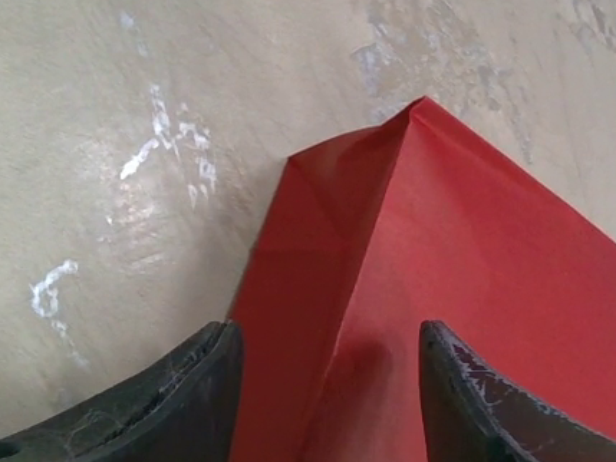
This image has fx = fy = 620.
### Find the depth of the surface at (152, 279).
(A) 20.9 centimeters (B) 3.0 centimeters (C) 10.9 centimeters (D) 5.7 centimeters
A

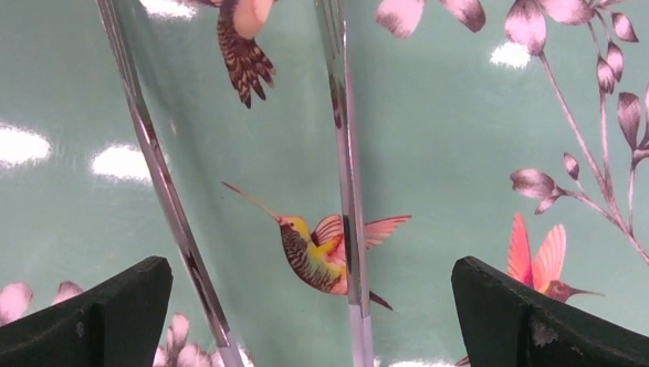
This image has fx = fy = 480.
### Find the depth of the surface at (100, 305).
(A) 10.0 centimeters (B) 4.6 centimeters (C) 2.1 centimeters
A

